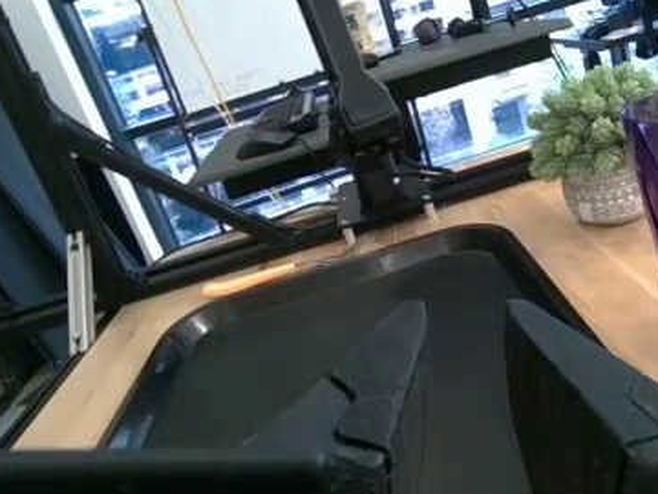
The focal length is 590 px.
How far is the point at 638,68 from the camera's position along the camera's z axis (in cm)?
52.2

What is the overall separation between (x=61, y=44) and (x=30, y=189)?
2.651ft

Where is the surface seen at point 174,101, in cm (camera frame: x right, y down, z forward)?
(-87.4, -84.3, 355.3)

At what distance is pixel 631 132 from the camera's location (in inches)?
12.13

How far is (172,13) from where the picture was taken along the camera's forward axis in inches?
133.57

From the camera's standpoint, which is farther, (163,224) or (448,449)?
(163,224)

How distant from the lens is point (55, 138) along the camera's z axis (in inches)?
28.66

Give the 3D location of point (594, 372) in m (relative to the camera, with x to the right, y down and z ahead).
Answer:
(0.034, 0.016, 0.073)

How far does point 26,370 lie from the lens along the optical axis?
3243 mm

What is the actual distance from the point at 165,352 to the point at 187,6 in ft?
10.43

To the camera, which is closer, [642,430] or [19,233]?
[642,430]

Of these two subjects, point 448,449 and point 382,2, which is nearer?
point 448,449

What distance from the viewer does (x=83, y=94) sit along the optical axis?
11.150ft

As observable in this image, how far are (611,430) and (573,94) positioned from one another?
525 mm

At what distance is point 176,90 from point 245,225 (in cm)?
299.4

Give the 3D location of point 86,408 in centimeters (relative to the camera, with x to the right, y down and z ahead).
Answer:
(-21.4, 14.5, 57.5)

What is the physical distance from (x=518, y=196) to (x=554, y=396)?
2.164ft

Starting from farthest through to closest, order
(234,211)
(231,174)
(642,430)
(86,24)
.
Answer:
(86,24) > (231,174) > (234,211) > (642,430)

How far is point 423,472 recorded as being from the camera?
0.34m

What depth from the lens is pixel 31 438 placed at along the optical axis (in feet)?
1.84

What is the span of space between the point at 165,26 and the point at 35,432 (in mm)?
3245

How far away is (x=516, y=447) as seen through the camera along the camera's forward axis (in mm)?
336

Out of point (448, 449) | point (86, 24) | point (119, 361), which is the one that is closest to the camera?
point (448, 449)
